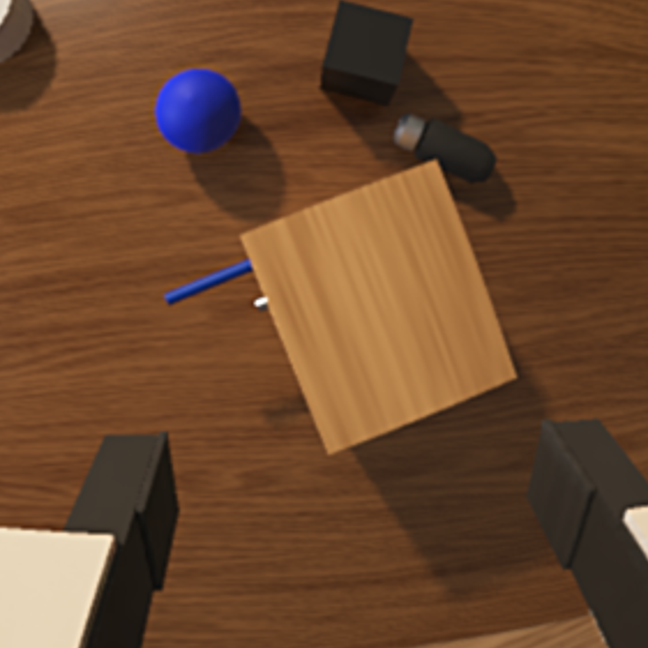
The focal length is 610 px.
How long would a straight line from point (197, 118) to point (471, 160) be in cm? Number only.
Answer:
13.6
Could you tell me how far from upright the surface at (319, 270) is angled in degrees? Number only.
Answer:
90
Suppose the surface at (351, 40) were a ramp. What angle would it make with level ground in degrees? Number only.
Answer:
0
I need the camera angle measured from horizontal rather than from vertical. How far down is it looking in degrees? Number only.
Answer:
85
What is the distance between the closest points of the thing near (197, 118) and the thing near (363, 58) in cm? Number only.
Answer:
4.2
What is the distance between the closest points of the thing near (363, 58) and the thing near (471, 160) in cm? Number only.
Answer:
1.0
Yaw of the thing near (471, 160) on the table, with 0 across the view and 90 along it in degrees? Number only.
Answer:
23
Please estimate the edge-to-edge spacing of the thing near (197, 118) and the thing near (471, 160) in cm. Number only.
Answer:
7.8
